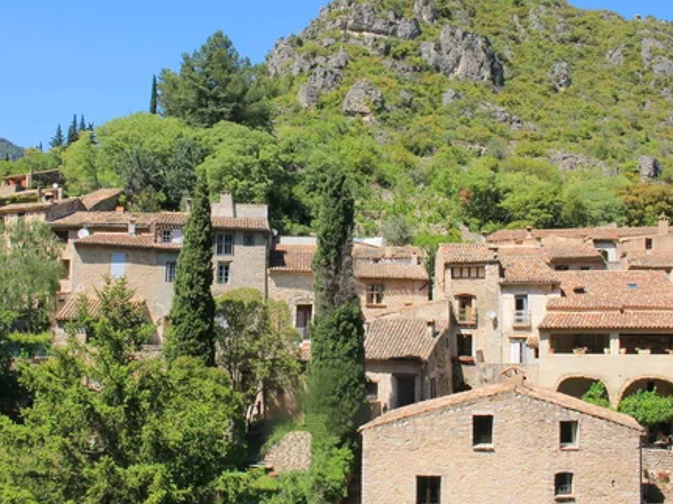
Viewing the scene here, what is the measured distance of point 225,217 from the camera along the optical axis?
47.2 meters

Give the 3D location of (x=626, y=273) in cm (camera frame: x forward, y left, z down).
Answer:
(4423, -1404, 105)

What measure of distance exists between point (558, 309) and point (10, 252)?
92.6 ft

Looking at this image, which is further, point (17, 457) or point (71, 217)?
point (71, 217)

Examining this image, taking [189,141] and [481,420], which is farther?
[189,141]

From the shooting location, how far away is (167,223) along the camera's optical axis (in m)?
46.8

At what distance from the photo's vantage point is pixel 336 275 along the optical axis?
120 feet

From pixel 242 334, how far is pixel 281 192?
28.8m

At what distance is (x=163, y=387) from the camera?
29.7 metres

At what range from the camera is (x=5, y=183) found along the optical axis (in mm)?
69640

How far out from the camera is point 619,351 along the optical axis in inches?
1534

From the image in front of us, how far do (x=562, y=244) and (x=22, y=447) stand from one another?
41572mm

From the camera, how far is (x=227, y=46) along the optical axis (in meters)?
71.9

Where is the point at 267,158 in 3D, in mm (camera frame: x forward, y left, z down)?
(63447, 4770, -6507)

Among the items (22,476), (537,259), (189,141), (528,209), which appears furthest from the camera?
(528,209)

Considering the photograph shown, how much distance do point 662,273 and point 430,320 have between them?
1290 centimetres

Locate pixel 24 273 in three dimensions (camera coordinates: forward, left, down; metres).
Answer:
(45.57, 15.54, 1.09)

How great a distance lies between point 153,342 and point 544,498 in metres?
21.2

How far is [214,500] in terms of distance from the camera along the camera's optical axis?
98.2ft

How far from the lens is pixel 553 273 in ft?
144

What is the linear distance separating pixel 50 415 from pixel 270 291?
18553mm

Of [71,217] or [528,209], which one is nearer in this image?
[71,217]

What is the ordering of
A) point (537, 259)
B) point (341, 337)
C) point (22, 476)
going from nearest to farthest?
1. point (22, 476)
2. point (341, 337)
3. point (537, 259)
